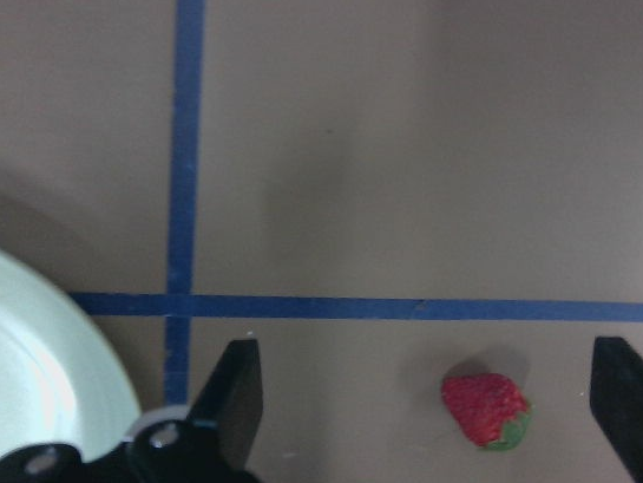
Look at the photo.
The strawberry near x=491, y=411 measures 30 millimeters across.
